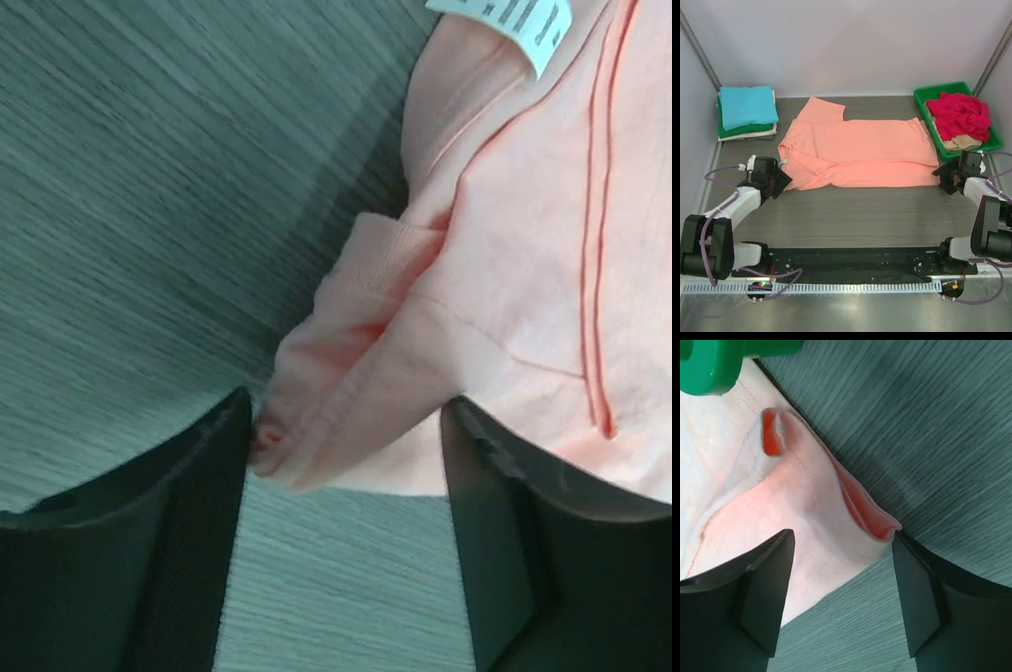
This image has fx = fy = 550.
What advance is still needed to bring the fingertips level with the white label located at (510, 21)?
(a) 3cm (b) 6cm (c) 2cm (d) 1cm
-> b
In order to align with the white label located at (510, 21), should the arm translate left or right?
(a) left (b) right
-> b
